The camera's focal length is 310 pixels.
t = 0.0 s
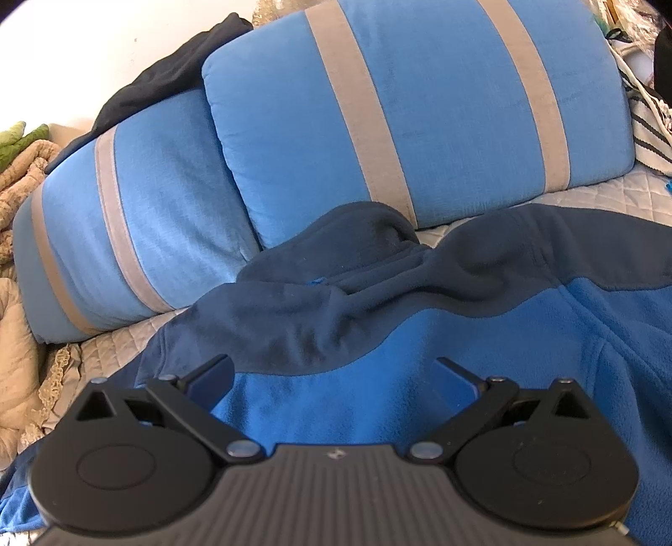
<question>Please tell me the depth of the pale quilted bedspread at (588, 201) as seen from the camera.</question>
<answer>27.9 cm</answer>
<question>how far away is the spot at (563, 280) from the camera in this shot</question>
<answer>20.6 cm</answer>
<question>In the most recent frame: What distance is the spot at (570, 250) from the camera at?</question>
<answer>21.4 cm</answer>
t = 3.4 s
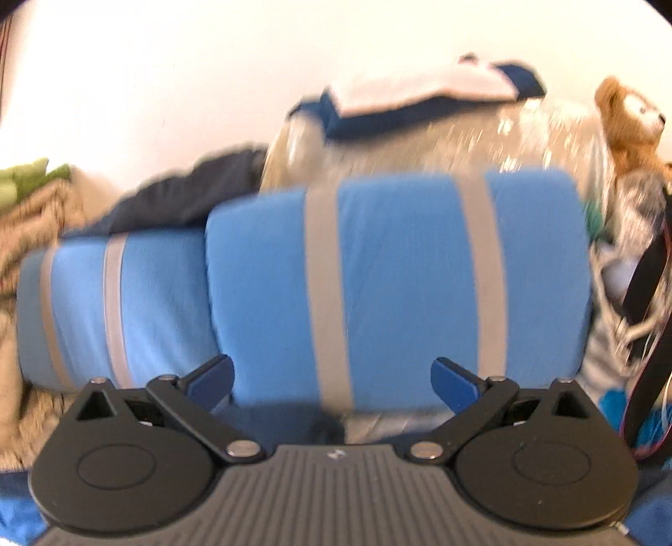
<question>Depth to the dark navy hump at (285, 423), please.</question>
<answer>37.7 cm</answer>
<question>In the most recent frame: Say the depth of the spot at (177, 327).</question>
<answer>46.7 cm</answer>
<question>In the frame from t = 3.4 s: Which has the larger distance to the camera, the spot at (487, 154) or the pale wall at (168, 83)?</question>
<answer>the pale wall at (168, 83)</answer>
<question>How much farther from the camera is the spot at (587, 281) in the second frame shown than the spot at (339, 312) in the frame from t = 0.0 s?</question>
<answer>10.5 cm</answer>
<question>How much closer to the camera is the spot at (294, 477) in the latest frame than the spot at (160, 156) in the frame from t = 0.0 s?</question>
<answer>32.9 cm</answer>
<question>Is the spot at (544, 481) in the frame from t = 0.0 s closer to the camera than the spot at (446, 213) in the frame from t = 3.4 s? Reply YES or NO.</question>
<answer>YES</answer>
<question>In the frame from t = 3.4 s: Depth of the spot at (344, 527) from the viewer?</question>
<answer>3.8 cm</answer>
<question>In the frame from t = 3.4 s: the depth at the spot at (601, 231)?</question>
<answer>38.1 cm</answer>
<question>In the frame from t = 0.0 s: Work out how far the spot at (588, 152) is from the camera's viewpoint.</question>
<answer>28.5 cm</answer>
